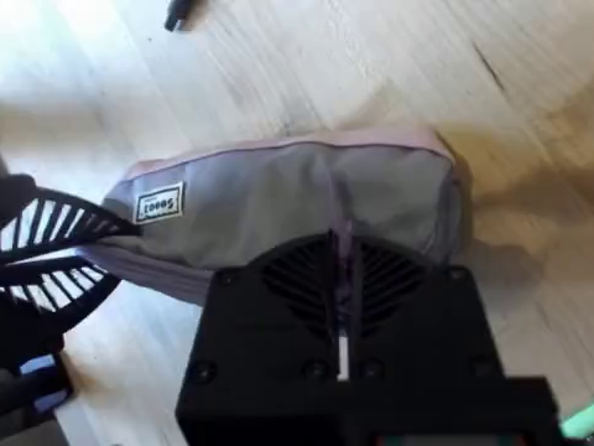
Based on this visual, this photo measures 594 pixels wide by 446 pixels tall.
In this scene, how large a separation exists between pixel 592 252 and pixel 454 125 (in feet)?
0.30

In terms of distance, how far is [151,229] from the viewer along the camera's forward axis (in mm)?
260

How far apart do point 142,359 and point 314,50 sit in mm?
262

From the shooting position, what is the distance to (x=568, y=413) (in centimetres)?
21.8

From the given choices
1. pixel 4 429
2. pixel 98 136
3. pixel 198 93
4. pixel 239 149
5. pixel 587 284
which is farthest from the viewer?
pixel 4 429

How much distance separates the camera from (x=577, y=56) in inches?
7.98

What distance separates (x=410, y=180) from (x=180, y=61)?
195 mm

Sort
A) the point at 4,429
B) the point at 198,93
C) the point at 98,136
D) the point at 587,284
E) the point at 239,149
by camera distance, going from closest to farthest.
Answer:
1. the point at 587,284
2. the point at 239,149
3. the point at 198,93
4. the point at 98,136
5. the point at 4,429

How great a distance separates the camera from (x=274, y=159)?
0.23 meters

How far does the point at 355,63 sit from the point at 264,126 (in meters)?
0.07

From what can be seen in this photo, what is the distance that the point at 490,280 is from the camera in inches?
9.11

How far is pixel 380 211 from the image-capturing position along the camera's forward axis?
20.9 cm

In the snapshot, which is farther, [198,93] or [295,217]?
[198,93]

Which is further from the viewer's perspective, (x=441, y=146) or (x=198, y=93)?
(x=198, y=93)

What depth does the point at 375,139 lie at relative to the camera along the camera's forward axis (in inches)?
8.66

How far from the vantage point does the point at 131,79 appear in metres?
0.34

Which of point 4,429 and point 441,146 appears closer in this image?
point 441,146

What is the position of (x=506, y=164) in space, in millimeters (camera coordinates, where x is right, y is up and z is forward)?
(107, 30, 222)

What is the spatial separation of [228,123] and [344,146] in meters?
0.11

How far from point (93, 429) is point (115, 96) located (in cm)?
27.6

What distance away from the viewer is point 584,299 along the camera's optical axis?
0.21 metres

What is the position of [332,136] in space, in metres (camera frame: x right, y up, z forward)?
(0.018, 0.044, 0.231)

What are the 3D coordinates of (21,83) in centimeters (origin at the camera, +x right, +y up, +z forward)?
(-23.1, 11.8, 40.3)
